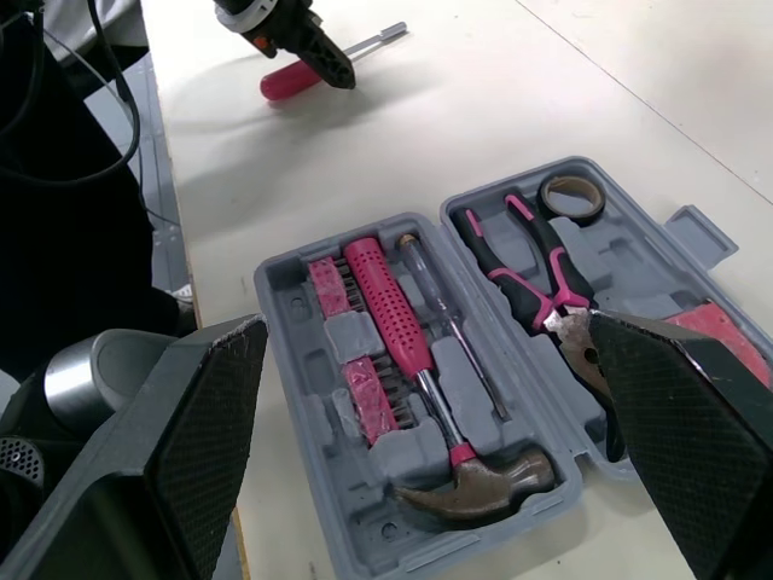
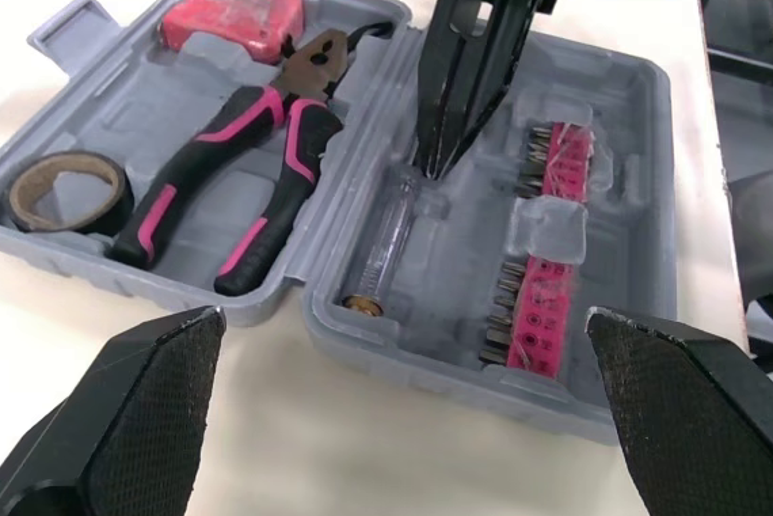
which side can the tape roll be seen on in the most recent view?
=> left
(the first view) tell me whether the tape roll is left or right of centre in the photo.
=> right
